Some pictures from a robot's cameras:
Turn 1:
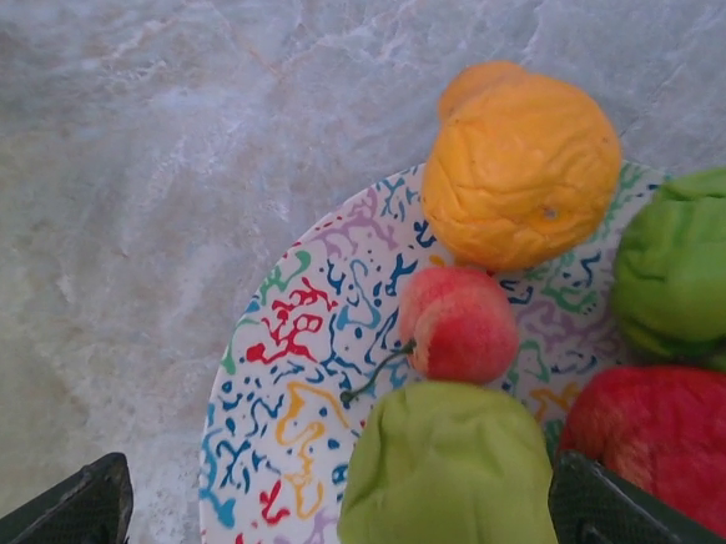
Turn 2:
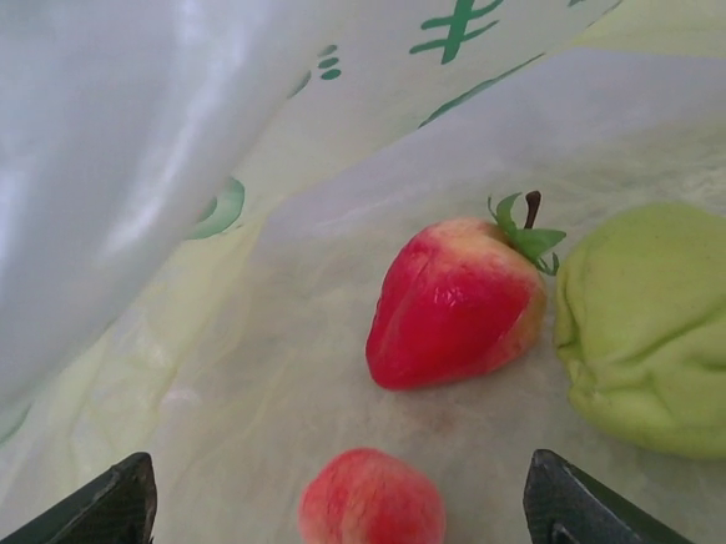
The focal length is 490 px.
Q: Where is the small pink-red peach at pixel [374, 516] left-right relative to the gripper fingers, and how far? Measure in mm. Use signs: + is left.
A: -9
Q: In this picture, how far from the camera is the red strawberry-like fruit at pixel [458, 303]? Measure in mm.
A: 165
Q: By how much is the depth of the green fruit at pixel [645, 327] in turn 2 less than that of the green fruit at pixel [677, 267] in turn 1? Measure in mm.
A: 22
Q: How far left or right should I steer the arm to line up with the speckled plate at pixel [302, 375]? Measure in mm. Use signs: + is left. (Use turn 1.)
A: 14
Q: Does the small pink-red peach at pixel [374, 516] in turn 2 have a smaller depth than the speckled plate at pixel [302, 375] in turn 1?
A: yes
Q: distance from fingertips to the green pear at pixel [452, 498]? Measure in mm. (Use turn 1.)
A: 34
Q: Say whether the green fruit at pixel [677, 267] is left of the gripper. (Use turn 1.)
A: no
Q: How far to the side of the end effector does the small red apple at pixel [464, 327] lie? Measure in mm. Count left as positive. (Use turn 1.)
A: -38
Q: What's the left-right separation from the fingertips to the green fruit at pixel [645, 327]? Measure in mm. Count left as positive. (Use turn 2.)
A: -75
